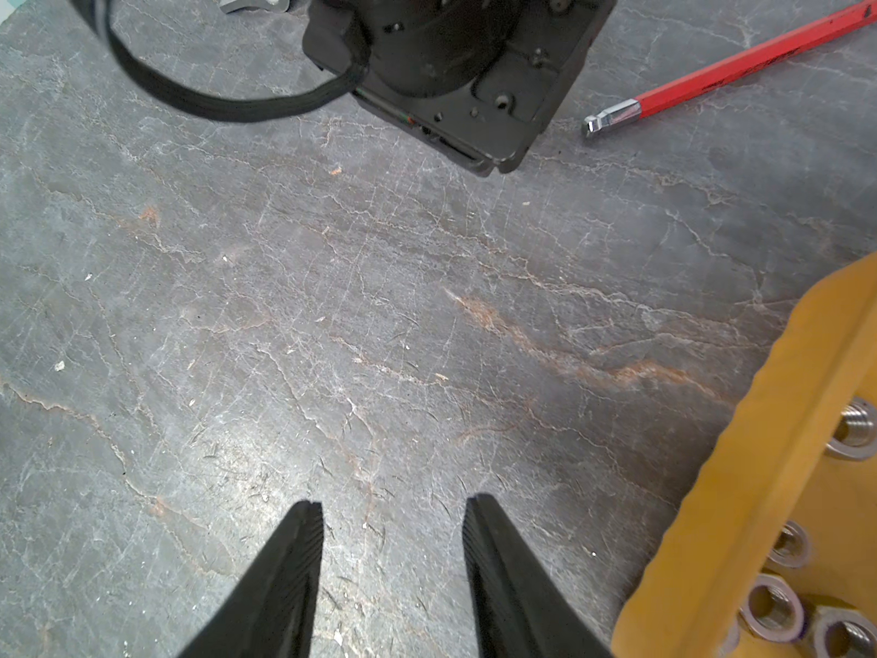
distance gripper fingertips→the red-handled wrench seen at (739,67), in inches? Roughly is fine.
~11 inches.

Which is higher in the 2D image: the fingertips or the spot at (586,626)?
The fingertips.

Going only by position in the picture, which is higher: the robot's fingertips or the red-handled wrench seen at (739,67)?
The red-handled wrench seen at (739,67).

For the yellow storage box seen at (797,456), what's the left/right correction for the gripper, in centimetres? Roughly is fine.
Right: 12 centimetres.

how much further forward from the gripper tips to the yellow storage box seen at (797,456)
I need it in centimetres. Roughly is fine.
~2 centimetres.

